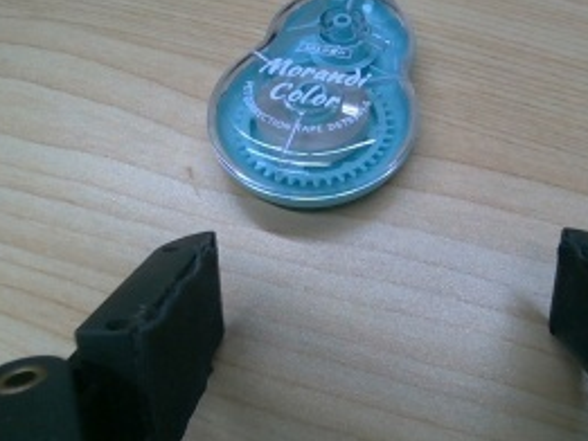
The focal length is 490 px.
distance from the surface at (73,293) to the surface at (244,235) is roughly 4.1 centimetres
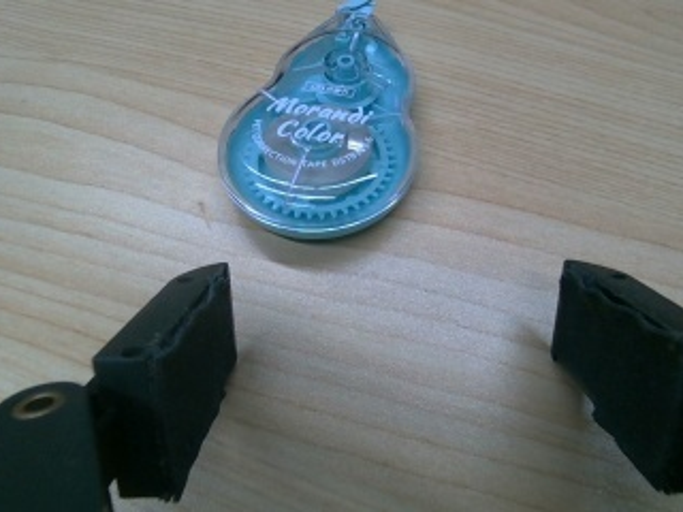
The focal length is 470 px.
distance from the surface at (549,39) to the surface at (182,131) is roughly 12.9 centimetres
